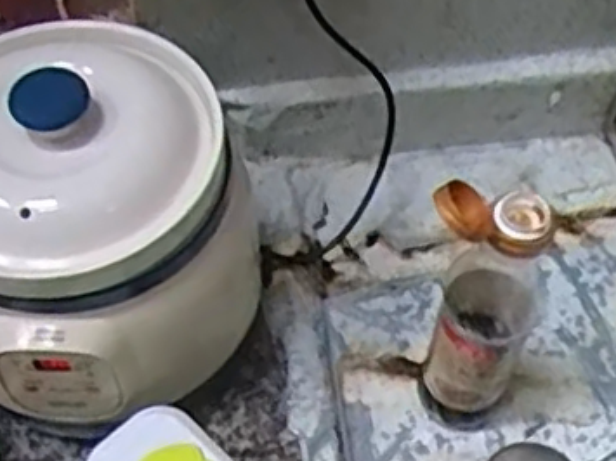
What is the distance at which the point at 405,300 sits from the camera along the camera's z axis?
821 mm

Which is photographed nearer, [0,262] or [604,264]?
[0,262]

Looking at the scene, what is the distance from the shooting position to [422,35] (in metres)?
0.837

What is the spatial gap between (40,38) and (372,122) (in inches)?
11.91

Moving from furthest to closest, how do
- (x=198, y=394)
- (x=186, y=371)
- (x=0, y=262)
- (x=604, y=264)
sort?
(x=604, y=264)
(x=198, y=394)
(x=186, y=371)
(x=0, y=262)

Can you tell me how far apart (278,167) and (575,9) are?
27.4cm

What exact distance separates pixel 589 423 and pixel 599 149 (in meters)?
0.274

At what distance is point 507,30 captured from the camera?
0.850 meters

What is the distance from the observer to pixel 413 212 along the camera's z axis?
0.887 metres

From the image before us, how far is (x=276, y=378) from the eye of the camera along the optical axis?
2.471 feet

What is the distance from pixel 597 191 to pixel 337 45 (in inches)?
10.67

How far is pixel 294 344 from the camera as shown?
773mm

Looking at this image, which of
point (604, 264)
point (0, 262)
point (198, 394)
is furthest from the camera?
point (604, 264)

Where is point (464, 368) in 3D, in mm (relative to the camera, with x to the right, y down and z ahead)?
(106, 95, 682)

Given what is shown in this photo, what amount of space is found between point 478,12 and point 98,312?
1.349ft

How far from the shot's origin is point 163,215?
1.957 feet

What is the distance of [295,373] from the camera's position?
75.7 centimetres

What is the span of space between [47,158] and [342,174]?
353mm

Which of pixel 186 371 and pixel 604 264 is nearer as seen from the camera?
pixel 186 371

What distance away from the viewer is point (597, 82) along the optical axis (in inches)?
35.01

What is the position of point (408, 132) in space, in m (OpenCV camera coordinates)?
(0.086, -0.084, 0.883)

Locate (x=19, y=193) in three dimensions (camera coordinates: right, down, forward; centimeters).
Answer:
(-17.4, -2.2, 59.9)

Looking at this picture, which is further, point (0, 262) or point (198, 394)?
point (198, 394)
